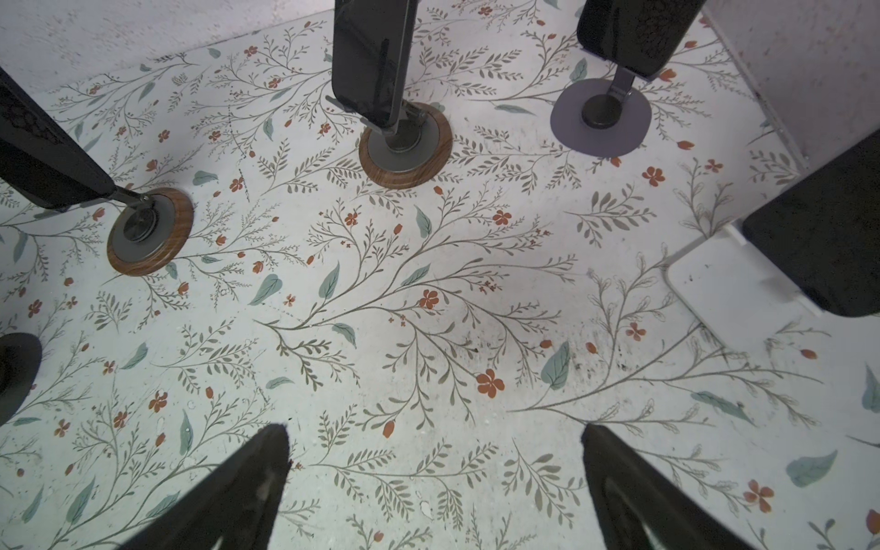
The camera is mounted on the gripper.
After mirroring the image top-to-bottom, on which side of the gripper, left or right, would the dark phone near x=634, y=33 sit? -> Right
If the image were mistakenly rotated 180 degrees, which side of centre would the dark phone land on, right or left? -> Left
